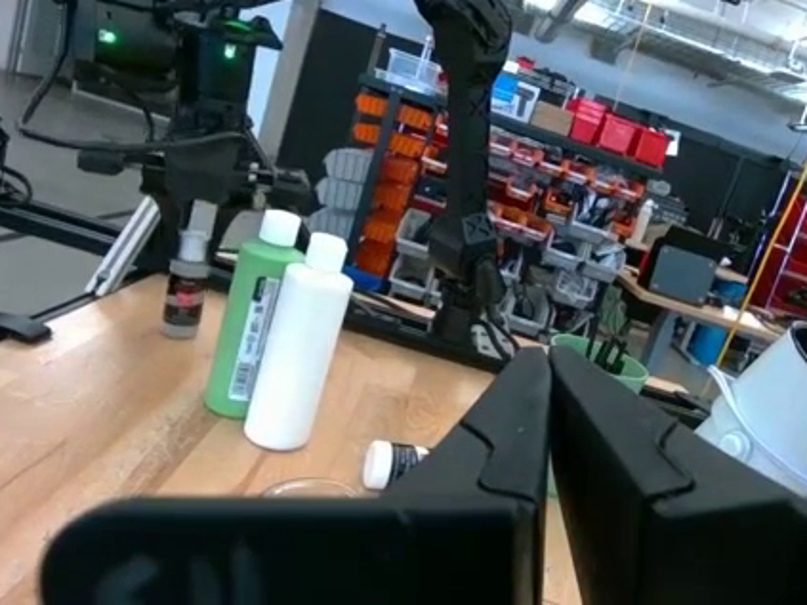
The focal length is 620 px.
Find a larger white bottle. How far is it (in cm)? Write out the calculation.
Location: (313, 298)
Edge pixels: (271, 449), (330, 236)
Span in the image = √((330 − 271)² + (449 − 236)²) = 221 px
Actual span ≈ 16.6 cm
Depth = focal length × actual span ÷ span in the image = 620 × 16.6 ÷ 221 = 46.6 cm
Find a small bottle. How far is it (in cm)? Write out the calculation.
Location: (266, 252)
Edge pixels: (213, 410), (287, 211)
Span in the image = √((287 − 213)² + (410 − 211)²) = 212 px
Actual span ≈ 16.6 cm
Depth = focal length × actual span ÷ span in the image = 620 × 16.6 ÷ 212 = 48.5 cm
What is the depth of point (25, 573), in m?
0.296
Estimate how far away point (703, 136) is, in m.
4.655
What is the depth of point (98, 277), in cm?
62.6
